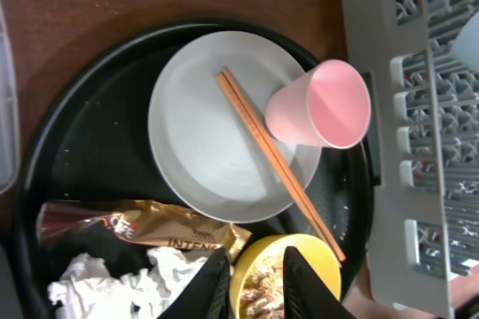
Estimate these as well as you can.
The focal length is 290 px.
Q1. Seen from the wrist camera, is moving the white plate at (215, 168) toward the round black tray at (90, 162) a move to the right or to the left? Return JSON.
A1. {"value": "left"}

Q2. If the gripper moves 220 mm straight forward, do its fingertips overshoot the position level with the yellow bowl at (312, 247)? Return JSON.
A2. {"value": true}

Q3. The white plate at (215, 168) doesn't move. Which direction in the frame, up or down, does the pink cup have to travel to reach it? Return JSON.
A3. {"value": "down"}

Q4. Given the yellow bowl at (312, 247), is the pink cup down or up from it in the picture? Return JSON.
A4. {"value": "up"}

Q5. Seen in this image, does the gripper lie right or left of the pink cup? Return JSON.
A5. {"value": "left"}

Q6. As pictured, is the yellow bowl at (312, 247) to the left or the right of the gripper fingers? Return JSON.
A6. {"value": "right"}

